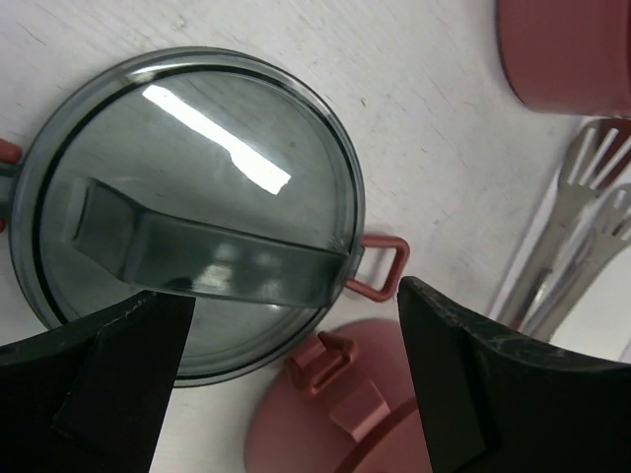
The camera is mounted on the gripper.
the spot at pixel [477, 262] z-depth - 0.281 meters.
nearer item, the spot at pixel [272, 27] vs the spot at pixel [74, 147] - The spot at pixel [74, 147].
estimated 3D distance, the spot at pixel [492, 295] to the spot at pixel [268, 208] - 0.216 meters.
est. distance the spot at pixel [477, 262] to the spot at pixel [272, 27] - 0.213 meters.
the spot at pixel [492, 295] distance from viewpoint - 0.306 meters.
